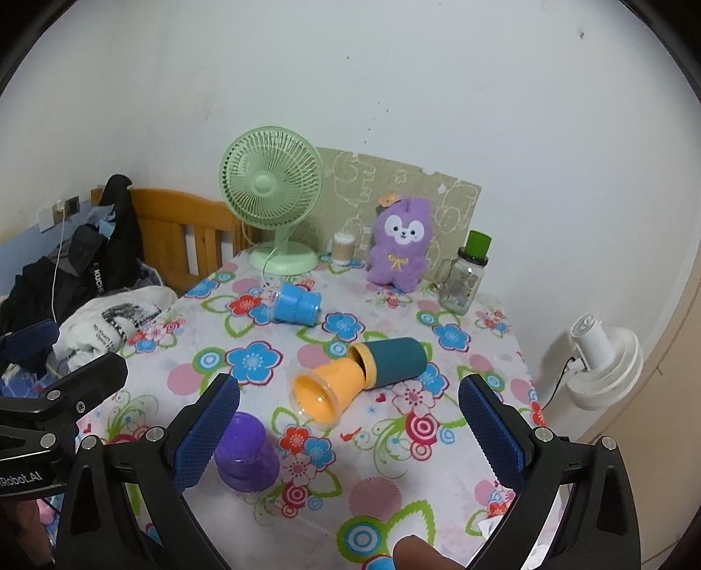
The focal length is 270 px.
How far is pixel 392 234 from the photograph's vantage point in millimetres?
593

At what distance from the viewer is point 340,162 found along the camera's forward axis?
61.1cm

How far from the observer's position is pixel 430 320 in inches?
21.52

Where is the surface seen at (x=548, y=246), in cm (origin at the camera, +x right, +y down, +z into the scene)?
(55.3, -14.7, 58.7)

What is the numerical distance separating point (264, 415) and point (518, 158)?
74.9cm

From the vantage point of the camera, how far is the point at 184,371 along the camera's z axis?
0.33 metres

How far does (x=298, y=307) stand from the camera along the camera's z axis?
43.5cm

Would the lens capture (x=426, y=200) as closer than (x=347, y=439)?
No

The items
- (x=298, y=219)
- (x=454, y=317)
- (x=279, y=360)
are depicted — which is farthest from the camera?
(x=454, y=317)

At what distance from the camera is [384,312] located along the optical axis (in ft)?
1.79

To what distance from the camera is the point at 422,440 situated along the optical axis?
12.04 inches

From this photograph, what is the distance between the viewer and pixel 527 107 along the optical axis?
0.43 meters

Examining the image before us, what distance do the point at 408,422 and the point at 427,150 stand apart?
1.898ft

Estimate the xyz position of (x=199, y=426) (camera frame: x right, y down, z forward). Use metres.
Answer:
(-0.049, 0.042, 0.072)

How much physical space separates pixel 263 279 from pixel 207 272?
1.293 feet

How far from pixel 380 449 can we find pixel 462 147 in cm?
64.1

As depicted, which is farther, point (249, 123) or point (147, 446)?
point (249, 123)
